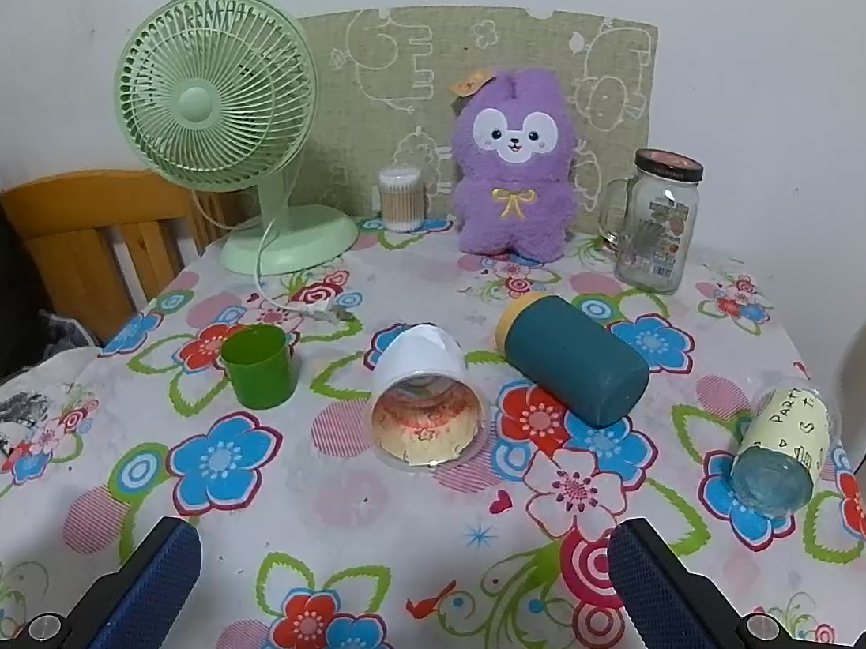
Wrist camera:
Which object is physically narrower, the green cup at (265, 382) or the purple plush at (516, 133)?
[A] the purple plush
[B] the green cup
B
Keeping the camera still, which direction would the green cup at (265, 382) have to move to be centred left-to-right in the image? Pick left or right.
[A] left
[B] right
B
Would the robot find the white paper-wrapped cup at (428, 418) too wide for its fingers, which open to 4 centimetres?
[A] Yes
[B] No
A
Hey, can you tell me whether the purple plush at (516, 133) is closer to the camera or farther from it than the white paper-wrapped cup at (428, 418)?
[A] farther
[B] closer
A
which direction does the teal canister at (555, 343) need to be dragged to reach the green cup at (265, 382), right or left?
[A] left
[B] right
A
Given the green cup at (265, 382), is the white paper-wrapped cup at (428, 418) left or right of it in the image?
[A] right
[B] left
A
